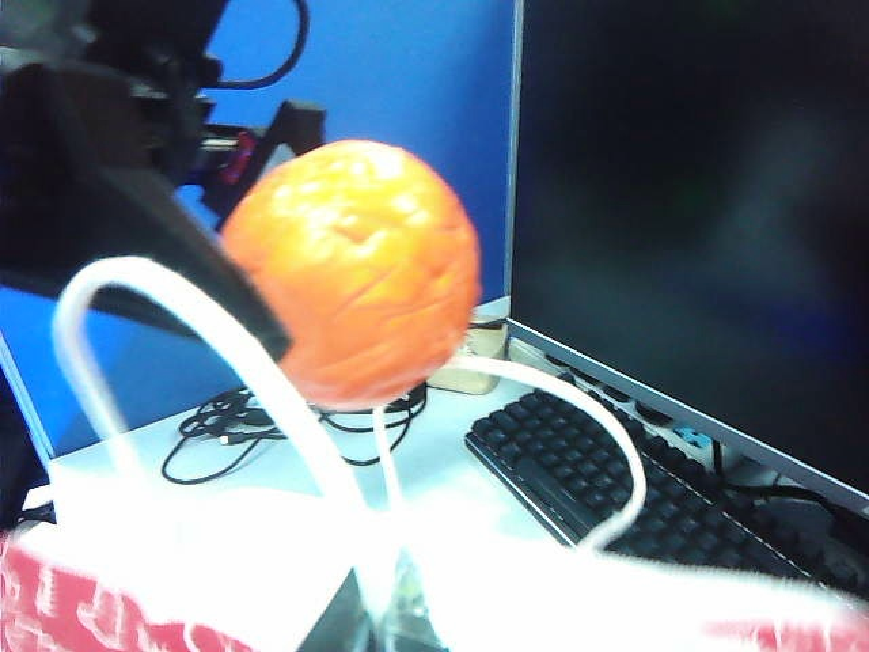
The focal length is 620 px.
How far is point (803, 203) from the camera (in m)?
0.343
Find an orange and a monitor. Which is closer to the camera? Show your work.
Orange: at (355, 241), depth ~ 15.4 cm
Monitor: at (689, 265), depth ~ 40.9 cm
Compare the depths: 15.4 < 40.9
Closer: orange
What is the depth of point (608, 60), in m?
0.401
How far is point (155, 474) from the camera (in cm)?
61.0
